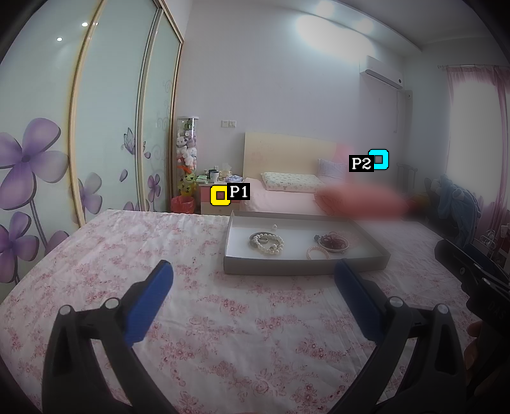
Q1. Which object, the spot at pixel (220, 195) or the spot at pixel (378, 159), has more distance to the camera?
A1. the spot at pixel (378, 159)

